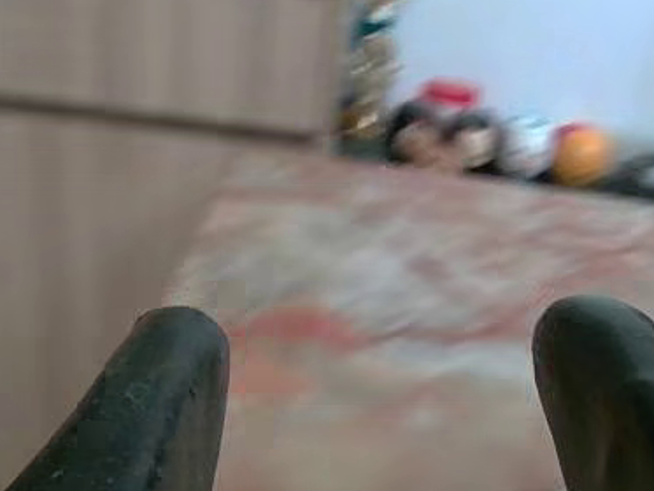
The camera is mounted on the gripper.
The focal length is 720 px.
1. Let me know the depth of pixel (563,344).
approximately 9.8 cm
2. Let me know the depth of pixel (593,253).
approximately 58.7 cm
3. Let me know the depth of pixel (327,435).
approximately 32.1 cm
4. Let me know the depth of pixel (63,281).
approximately 94.2 cm
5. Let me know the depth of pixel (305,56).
approximately 83.3 cm
